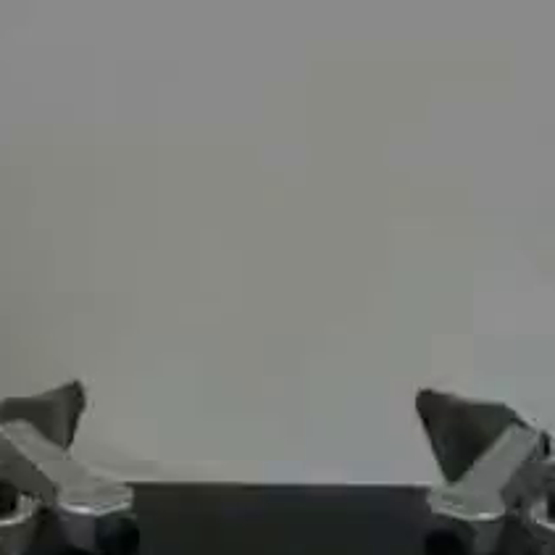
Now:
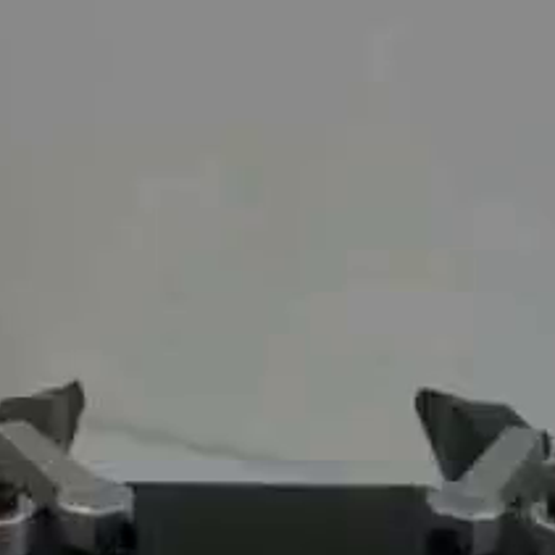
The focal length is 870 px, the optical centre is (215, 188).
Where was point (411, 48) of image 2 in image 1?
[467, 103]
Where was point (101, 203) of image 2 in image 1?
[161, 256]
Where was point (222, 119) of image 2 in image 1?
[280, 174]
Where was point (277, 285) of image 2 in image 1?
[336, 336]
